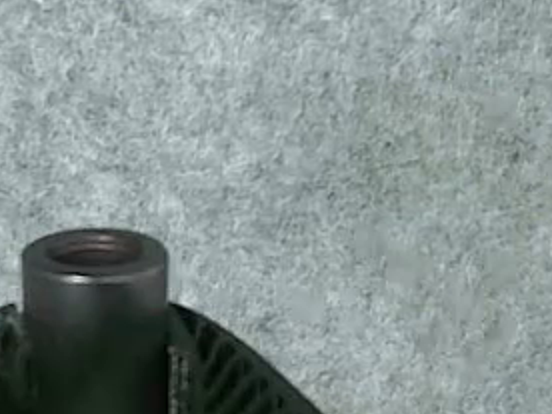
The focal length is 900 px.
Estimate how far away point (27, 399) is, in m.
0.13
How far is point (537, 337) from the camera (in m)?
0.23
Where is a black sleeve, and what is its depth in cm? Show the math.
Location: (95, 375)
Edge pixels: (39, 378), (165, 378)
Apparent size = 165 − 39 = 126 px
Actual size ≈ 1.8 cm
Distance from the camera = focal length × actual size / apparent size = 900 × 1.8 / 126 = 12.9 cm
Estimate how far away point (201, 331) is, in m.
0.13
